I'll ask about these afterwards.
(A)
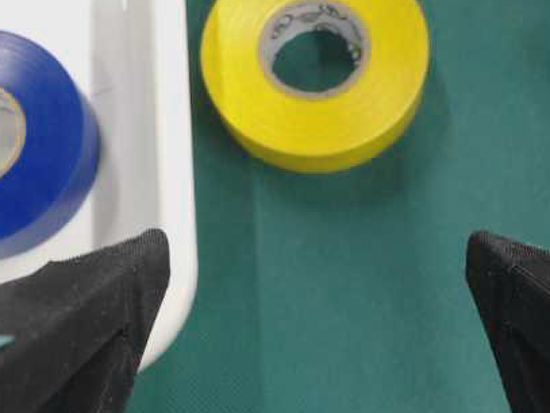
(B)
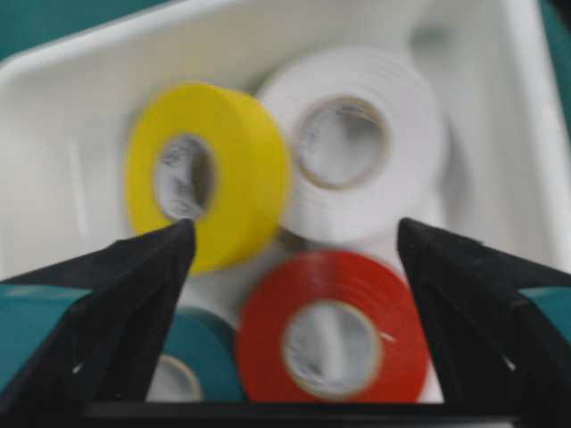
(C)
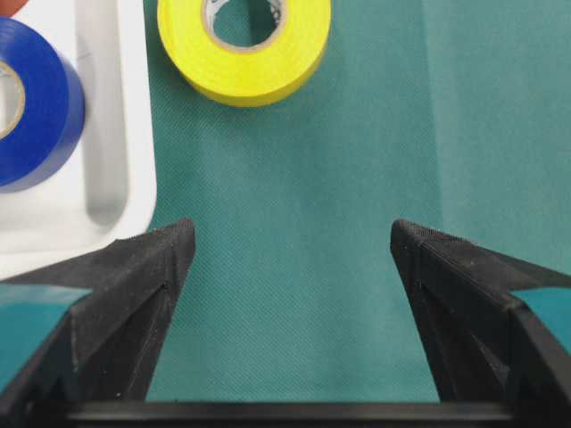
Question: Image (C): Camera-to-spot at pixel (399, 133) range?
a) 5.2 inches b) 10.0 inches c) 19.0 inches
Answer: b) 10.0 inches

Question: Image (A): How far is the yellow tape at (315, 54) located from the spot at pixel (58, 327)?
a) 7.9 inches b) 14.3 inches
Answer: a) 7.9 inches

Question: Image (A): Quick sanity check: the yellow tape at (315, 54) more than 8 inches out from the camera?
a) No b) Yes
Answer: b) Yes

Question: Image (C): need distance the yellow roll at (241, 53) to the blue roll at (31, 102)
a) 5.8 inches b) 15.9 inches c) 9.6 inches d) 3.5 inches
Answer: d) 3.5 inches

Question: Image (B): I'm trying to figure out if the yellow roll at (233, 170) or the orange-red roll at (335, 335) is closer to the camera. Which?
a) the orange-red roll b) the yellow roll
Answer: b) the yellow roll

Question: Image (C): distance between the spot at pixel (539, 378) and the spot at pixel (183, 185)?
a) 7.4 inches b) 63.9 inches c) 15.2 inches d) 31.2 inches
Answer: a) 7.4 inches

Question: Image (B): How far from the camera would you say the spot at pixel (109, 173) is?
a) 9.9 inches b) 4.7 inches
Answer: a) 9.9 inches

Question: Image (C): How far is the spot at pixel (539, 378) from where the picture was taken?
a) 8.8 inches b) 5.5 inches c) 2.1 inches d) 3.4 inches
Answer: d) 3.4 inches

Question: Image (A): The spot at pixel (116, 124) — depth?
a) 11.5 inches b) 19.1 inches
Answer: a) 11.5 inches

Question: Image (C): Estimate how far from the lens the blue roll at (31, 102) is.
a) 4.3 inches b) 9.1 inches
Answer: b) 9.1 inches

